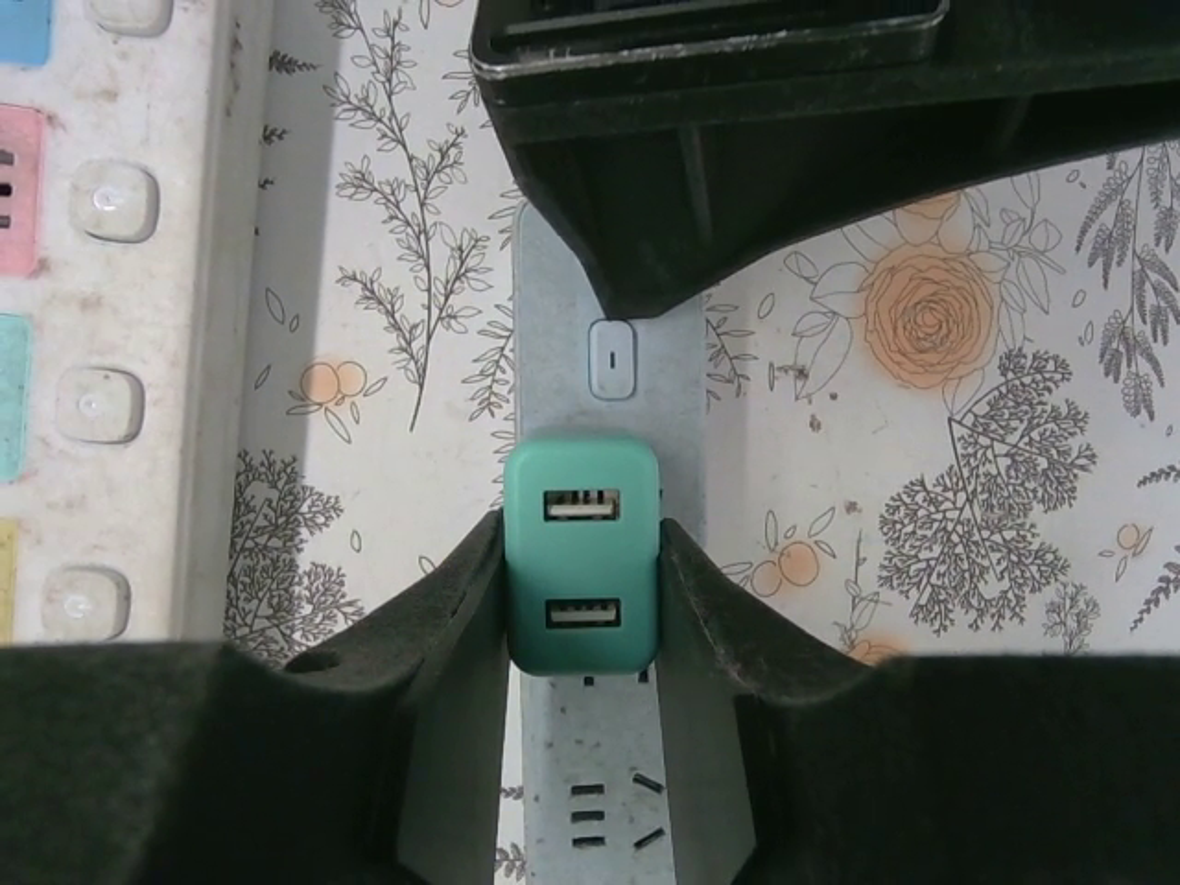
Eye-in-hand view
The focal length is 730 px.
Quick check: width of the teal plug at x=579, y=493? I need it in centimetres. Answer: 2.5
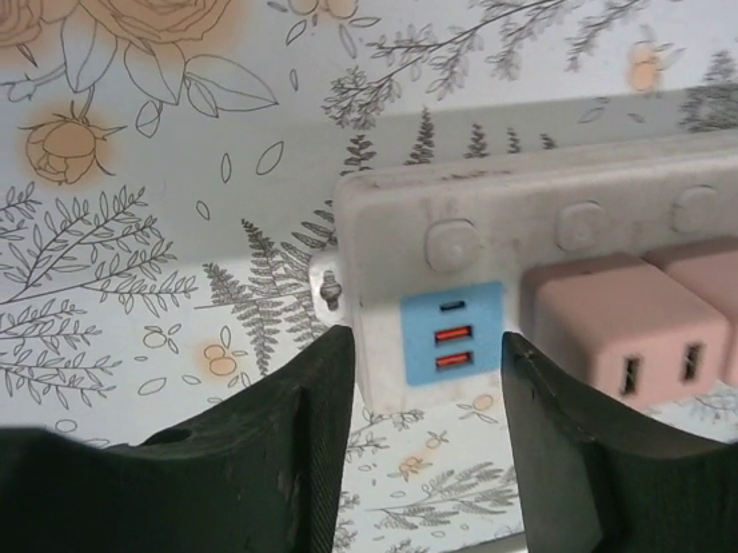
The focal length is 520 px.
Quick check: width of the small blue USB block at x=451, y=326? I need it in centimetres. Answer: 3.3
